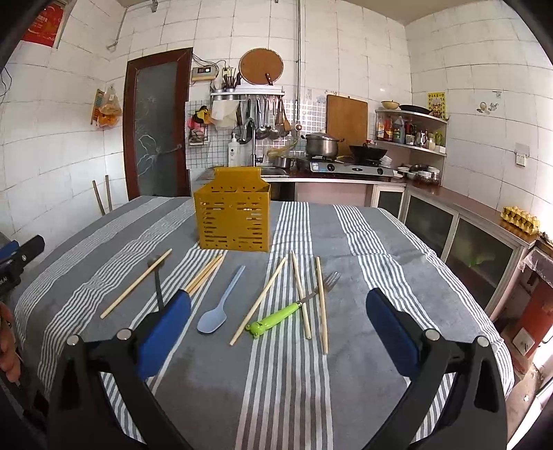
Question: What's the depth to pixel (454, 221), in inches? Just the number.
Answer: 39

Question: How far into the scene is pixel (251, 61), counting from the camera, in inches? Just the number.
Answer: 54

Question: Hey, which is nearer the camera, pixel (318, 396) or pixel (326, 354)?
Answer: pixel (318, 396)

